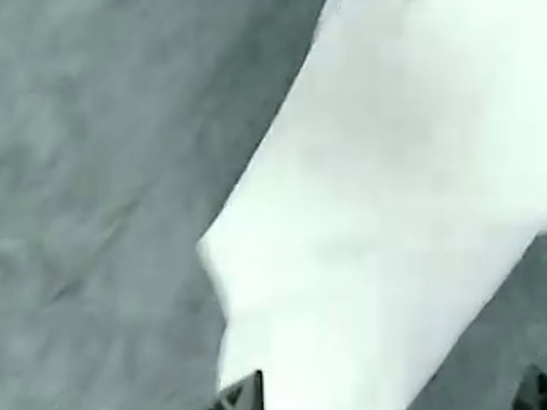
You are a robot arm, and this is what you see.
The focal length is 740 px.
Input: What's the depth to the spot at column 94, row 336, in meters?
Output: In this image, the depth of the spot at column 94, row 336 is roughly 0.250 meters.
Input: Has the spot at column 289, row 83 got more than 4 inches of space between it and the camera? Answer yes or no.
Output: Yes
